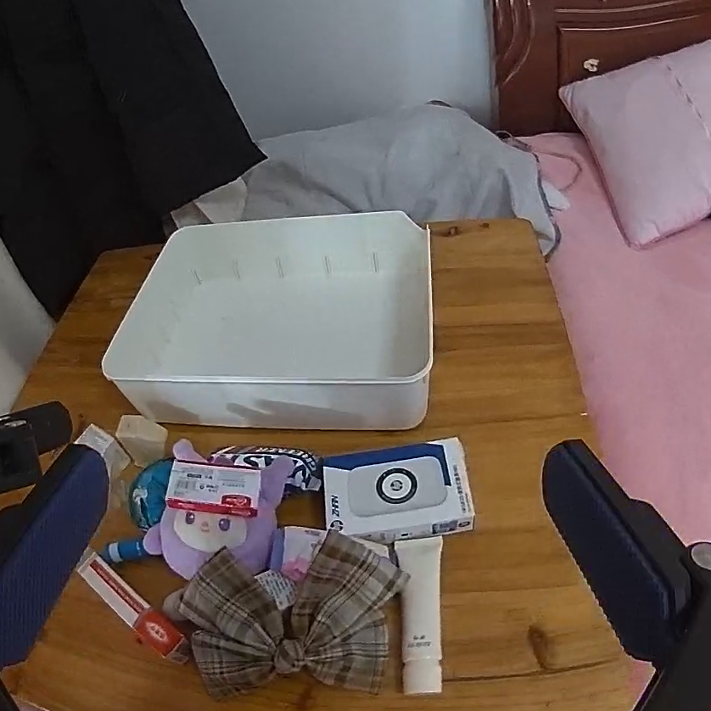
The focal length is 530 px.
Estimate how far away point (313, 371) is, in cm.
54.2
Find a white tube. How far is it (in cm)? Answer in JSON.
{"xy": [421, 613], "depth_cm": 32.6}
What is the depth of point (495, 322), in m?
0.552
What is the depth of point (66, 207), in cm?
70.4
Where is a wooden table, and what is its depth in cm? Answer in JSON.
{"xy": [500, 342], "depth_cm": 53.1}
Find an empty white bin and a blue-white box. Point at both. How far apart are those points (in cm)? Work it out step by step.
Empty white bin: pixel (279, 405), depth ≈ 45.6 cm
Blue-white box: pixel (402, 490), depth ≈ 39.6 cm
Difference in the image plane ≈ 11.7 cm
Depth difference = 45.6 − 39.6 = 6.0 cm
Straight-line distance = √(difference in the image plane² + depth difference²) = √(11.7² + 6.0²) = 13.1 cm
